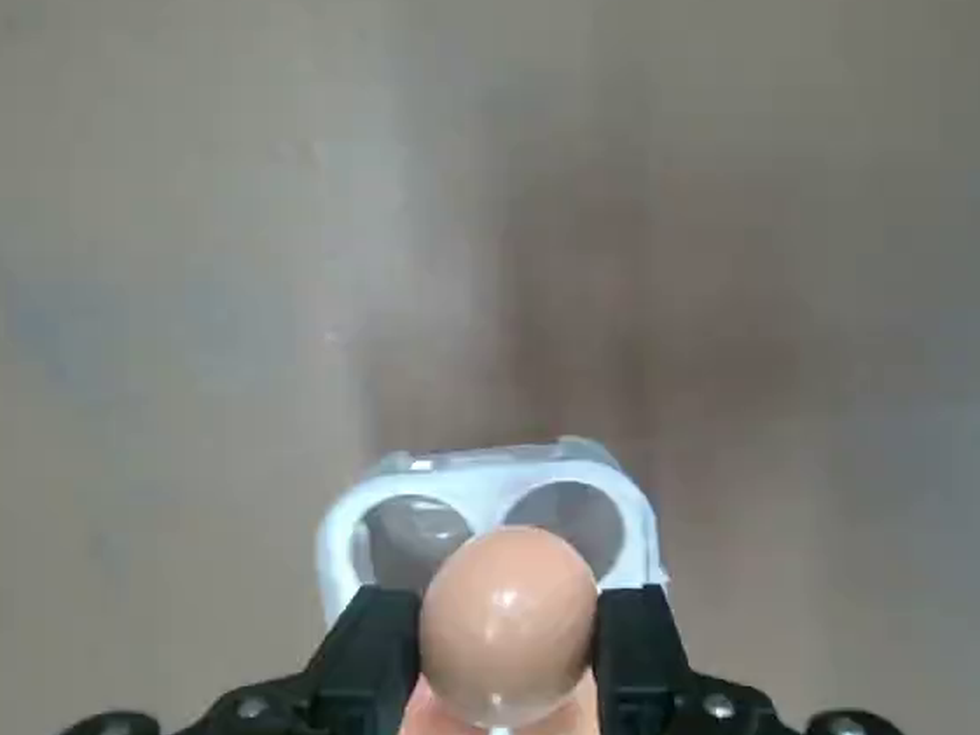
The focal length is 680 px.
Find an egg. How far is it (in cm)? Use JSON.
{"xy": [507, 611], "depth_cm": 12.4}
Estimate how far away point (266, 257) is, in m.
0.217
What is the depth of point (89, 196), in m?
0.209
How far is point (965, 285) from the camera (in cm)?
23.5
